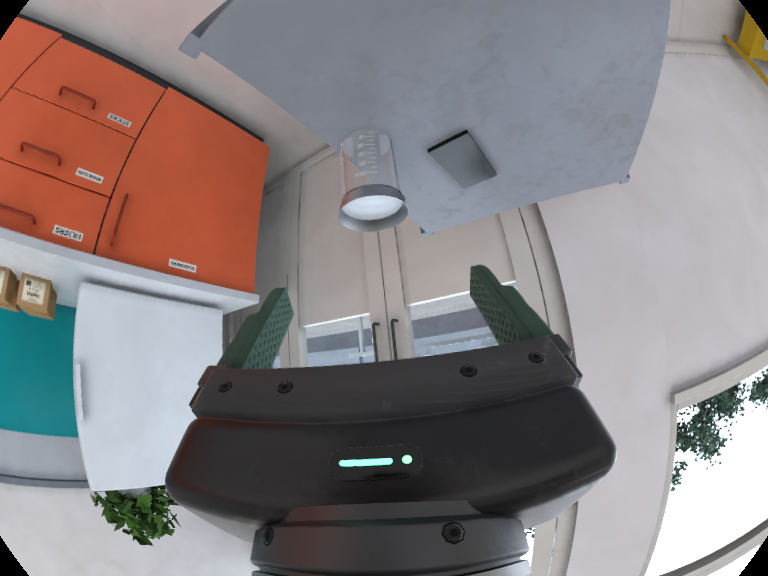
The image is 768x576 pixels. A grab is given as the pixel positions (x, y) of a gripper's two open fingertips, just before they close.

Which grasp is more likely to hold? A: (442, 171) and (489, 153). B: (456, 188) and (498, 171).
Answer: A

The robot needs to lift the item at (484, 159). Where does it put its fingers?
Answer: [[440, 172], [490, 149]]

